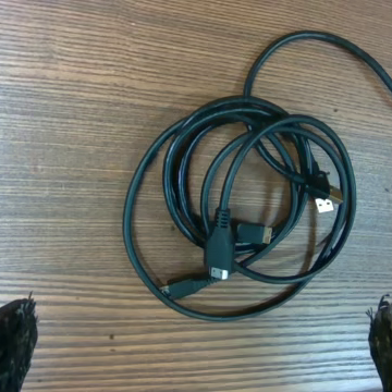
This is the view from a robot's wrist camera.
Depth check: is the point at [249, 192] in front of the point at [24, 358] from the camera's point of view? Answer yes or no.
no
what is distance of the point at [242, 314] to the camera
Use a full sentence.
Measured from the camera, the point at [242, 314] is 11.0 inches away.
The point at [316, 267] or the point at [99, 26]: which one is farther away from the camera? Use a full sentence.
Out of the point at [316, 267] and the point at [99, 26], the one further from the camera is the point at [316, 267].
What depth does the camera see the point at [46, 65] at? Use a full sentence.
In this image, the depth of the point at [46, 65] is roughly 8.8 inches.
Give me the range from the camera to the point at [273, 41]. Use a full sentence.
The range from the camera to the point at [273, 41] is 9.9 inches.
What distance separates the point at [99, 26] from the point at [242, 314]? Use a full sentence.
distance from the point at [99, 26] to the point at [242, 314] is roughly 9.1 inches
